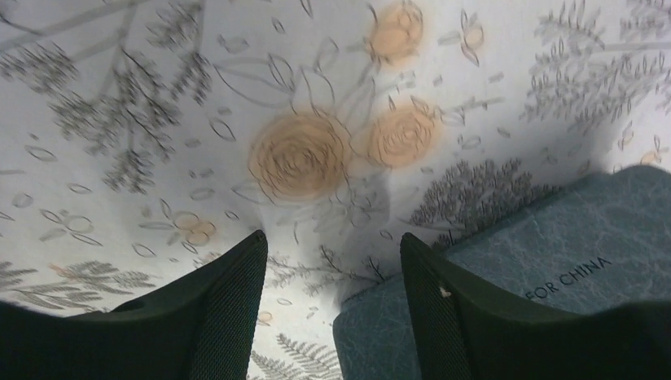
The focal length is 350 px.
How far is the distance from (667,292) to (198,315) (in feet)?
0.513

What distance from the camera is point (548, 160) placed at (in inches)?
6.55

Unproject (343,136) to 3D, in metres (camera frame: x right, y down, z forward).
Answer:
(0.003, -0.020, 0.134)

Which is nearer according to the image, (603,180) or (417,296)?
(417,296)

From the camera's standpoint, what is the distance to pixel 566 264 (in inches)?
5.42

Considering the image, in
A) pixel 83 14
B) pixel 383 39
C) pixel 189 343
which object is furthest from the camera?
pixel 383 39

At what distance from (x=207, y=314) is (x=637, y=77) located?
0.194 m

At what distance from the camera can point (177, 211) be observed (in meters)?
0.135

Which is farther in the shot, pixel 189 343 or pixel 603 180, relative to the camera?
pixel 603 180

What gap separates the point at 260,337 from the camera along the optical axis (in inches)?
7.49

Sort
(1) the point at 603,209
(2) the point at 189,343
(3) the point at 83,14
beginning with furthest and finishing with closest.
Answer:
(1) the point at 603,209 > (3) the point at 83,14 > (2) the point at 189,343

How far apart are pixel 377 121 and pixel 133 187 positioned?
0.303ft

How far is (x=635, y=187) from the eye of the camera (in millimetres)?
148

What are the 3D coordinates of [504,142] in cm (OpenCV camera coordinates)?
(7.5, -2.1, 15.4)

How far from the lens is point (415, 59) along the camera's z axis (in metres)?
0.123

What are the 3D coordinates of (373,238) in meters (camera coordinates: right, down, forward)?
(0.018, 0.023, 0.168)

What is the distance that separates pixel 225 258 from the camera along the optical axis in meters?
0.110

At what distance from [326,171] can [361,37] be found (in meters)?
0.051

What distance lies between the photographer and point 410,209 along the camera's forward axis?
16.3cm

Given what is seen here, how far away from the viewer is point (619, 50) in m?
0.141

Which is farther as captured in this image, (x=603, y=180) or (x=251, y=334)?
(x=603, y=180)

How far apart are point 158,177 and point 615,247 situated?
17.6 centimetres
